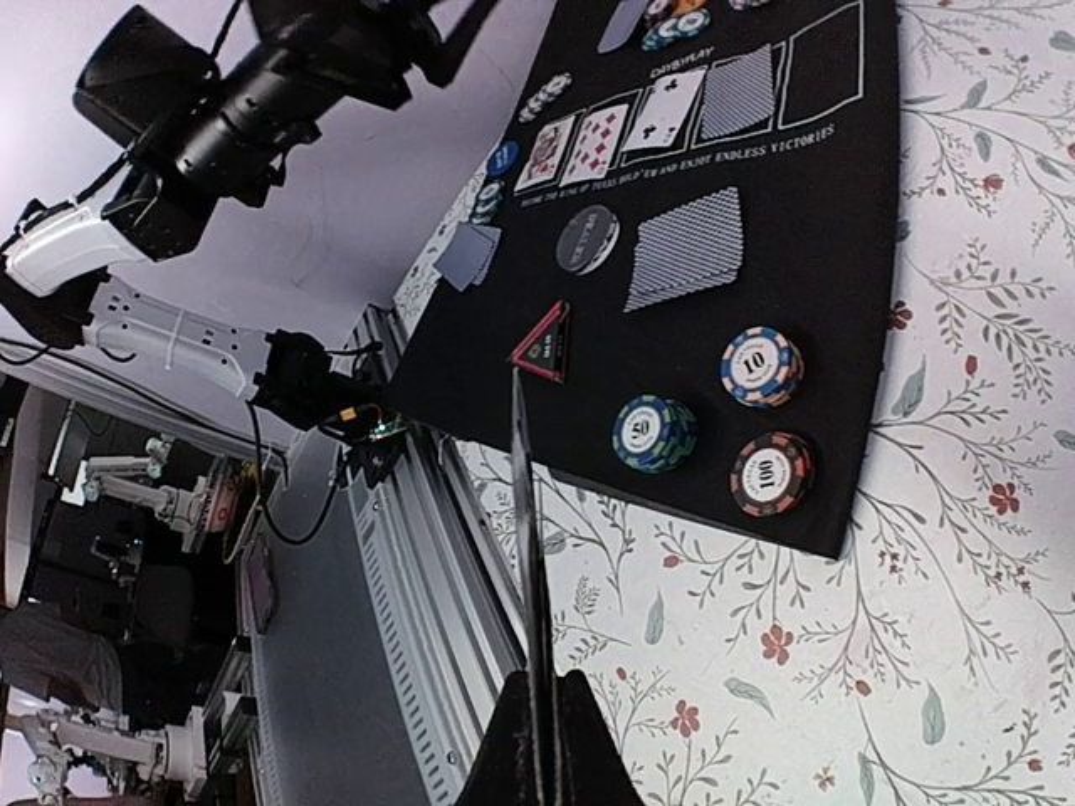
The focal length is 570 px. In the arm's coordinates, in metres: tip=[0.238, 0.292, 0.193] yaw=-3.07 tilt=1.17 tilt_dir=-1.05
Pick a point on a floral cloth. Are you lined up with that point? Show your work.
Floral cloth: at (897, 672)
Going straight down, the gripper lands at: (854, 666)
Offset right in the picture ~ 0.020 m
Offset up in the picture ~ -0.006 m
Picture right, in the arm's axes = (cos(yaw), sin(yaw)) = (cos(-3.07), sin(-3.07)) = (-0.997, -0.072)
Picture up, in the arm's axes = (-sin(yaw), cos(yaw)) = (0.072, -0.997)
Move = offset right * picture right + offset up * picture up = 0.020 * (-0.997, -0.072) + (-0.006) * (0.072, -0.997) = (-0.020, 0.005) m
Target = tip + move = (0.238, 0.292) + (-0.020, 0.005) = (0.218, 0.297) m
Distance to move = sqrt((-0.020)**2 + 0.005**2) = 0.021 m
Lined up (within 0.02 m)? 0.021 >= 0.02, so no
